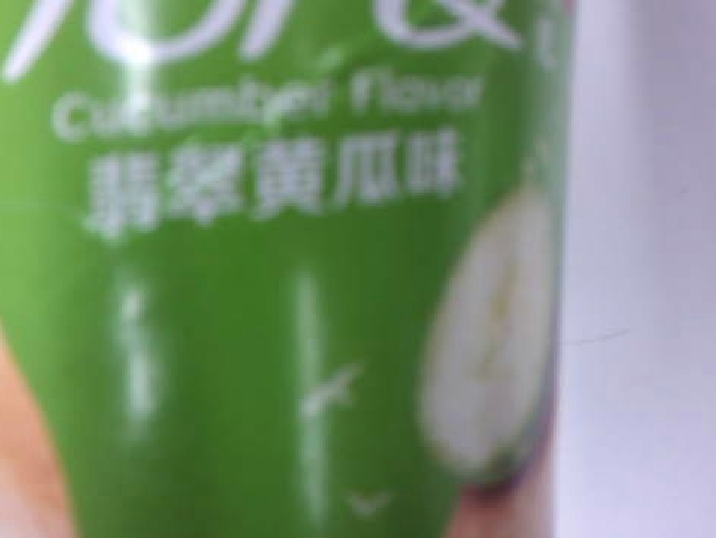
The depth at the surface at column 597, row 298 is 25.4 cm.
In camera coordinates, the surface at column 614, row 440 has a depth of 25.3 cm.
The actual distance between the surface at column 671, row 377 and the surface at column 691, row 422 is close to 1.6 cm.
From the lens, the surface at column 671, row 377 is about 24.2 cm away.
